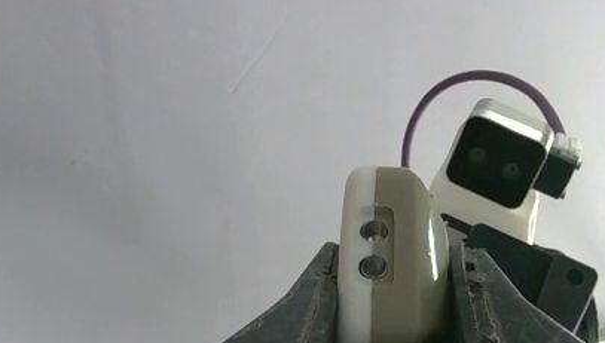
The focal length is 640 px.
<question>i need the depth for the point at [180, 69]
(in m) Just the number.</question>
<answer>0.735</answer>
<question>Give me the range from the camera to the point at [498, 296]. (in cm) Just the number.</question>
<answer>10.5</answer>
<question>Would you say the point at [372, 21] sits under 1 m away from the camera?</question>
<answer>Yes</answer>
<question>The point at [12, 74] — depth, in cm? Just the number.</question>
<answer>70.8</answer>
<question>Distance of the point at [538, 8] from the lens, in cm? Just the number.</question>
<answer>79.0</answer>
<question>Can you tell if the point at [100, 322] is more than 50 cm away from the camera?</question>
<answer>Yes</answer>
